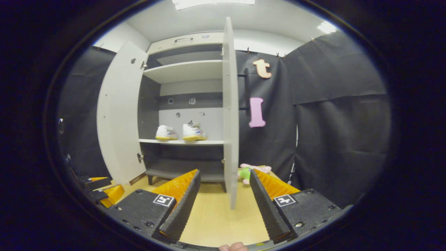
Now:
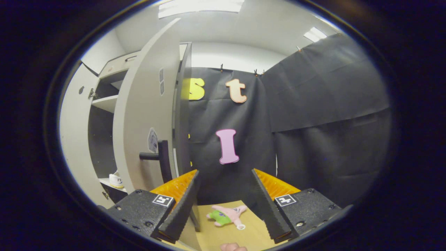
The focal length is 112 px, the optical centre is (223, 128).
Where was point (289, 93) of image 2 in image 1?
[306, 73]
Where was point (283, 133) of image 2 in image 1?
[303, 105]
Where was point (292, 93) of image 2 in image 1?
[309, 73]
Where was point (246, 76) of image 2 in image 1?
[269, 57]
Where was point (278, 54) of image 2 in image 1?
[296, 41]
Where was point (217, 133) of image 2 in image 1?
[247, 100]
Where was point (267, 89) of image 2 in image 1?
[288, 68]
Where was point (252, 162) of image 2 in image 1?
[277, 128]
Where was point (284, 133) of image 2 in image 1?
[303, 105]
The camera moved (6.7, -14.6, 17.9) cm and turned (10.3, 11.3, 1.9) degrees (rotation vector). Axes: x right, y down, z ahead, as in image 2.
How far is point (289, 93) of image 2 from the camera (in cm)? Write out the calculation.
Same point in image 1: (306, 73)
Lens distortion: too large to triangulate
Depth by eye ~ 75.0 cm
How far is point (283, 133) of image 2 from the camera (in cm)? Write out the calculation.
Same point in image 1: (303, 105)
Lens distortion: too large to triangulate
Depth by eye ~ 82.2 cm
